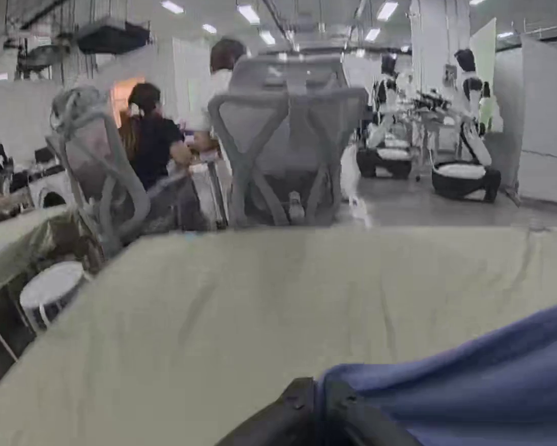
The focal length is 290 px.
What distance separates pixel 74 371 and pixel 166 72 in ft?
21.831

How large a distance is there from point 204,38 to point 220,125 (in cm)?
713.4

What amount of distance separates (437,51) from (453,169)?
3500mm

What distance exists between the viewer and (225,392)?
403mm

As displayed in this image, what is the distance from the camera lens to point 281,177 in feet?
3.429

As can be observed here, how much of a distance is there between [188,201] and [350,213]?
1421 mm

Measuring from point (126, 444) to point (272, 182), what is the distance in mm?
899

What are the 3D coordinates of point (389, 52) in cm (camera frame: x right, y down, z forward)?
(250.4, -422.5, 595.3)

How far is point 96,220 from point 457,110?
2865 mm

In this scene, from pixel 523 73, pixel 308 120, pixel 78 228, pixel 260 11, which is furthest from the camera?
pixel 260 11

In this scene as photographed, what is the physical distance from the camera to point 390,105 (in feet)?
10.158

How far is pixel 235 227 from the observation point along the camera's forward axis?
1.183 m

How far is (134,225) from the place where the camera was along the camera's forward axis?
4.190 feet

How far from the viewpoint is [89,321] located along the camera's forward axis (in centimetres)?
61.4

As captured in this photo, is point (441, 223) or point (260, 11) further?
point (260, 11)

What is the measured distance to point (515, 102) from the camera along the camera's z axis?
2.221 m

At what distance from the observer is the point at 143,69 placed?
18.566ft

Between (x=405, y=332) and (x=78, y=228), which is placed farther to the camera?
(x=78, y=228)

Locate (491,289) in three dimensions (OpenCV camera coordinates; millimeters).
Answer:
(493, 145, 539)

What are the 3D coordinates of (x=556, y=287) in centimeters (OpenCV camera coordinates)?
(70.0, 14.2, 48.8)

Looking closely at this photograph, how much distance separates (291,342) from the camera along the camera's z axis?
495 mm

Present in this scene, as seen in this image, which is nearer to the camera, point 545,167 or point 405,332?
point 405,332

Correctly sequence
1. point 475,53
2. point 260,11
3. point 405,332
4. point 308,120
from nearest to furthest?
point 405,332, point 308,120, point 475,53, point 260,11
